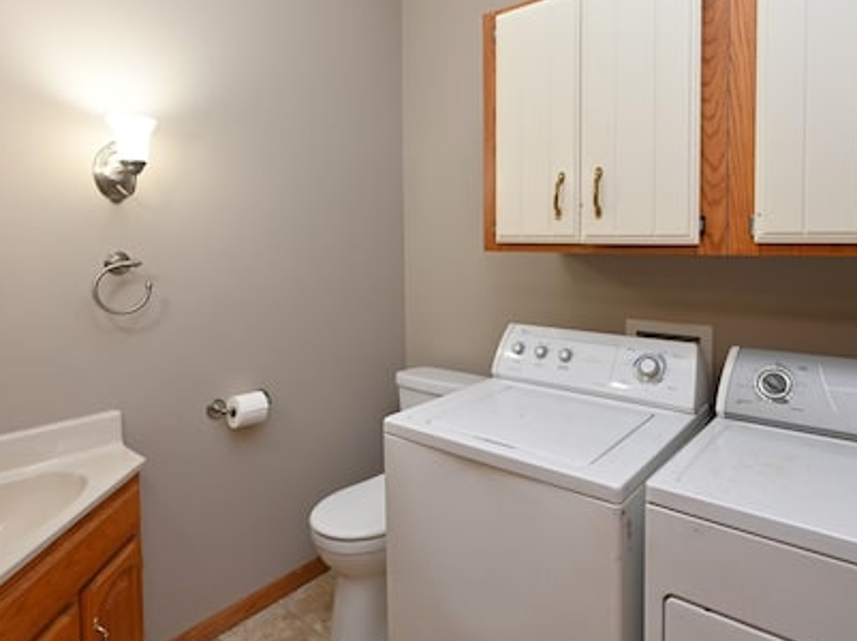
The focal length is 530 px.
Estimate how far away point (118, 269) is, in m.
1.665
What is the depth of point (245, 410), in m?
1.929
